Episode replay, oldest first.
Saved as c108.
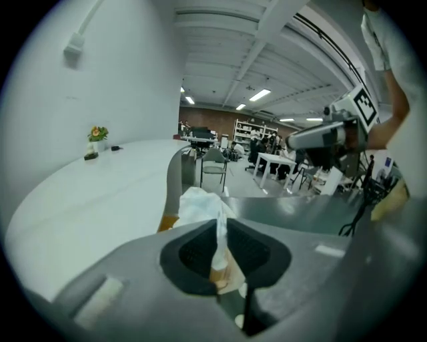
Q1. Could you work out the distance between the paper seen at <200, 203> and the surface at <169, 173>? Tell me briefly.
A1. Straight line: 73.9 cm.

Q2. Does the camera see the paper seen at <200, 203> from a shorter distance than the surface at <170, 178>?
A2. yes

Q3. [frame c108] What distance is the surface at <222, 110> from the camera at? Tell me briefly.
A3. Around 453.4 cm.

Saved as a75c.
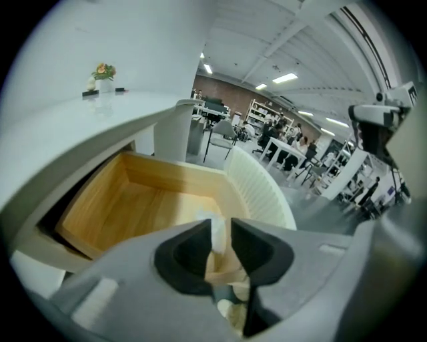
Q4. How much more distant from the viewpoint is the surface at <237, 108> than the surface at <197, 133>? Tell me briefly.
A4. by 285.8 cm

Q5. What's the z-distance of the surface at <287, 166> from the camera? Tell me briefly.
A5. Around 254.9 cm.

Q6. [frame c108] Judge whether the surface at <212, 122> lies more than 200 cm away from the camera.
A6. yes

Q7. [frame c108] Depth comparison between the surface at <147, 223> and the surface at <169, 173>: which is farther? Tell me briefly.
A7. Probably the surface at <169, 173>.

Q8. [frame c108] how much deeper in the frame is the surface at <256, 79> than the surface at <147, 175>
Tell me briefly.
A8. Something like 199.4 cm.

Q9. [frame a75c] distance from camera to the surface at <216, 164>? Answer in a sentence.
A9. It's roughly 192.7 cm from the lens.

